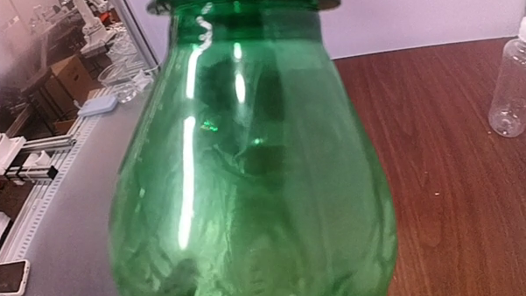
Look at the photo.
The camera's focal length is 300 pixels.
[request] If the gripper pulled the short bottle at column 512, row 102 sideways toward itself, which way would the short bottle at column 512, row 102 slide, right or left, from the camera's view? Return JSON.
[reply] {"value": "left"}
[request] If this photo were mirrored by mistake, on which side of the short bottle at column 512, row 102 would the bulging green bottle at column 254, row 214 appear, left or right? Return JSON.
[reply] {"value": "right"}
